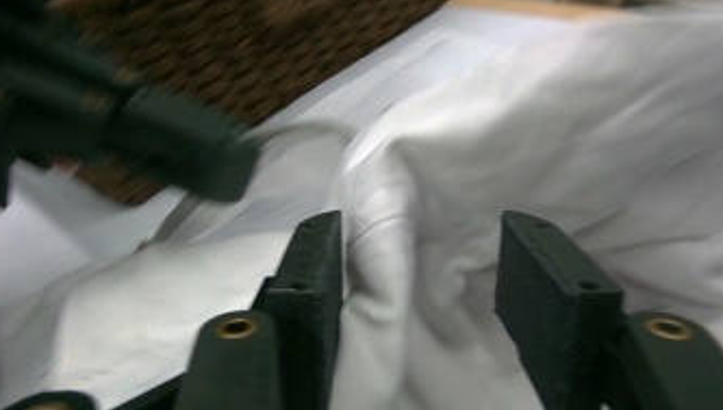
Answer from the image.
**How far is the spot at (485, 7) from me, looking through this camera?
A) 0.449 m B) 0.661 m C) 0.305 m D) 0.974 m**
A)

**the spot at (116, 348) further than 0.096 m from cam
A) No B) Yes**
B)

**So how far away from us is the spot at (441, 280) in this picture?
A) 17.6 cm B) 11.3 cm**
A)

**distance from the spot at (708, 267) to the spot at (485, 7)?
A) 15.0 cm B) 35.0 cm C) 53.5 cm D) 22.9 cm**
B)

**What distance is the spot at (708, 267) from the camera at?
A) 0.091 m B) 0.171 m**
B)

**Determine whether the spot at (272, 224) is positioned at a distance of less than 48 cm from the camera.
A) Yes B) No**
A)

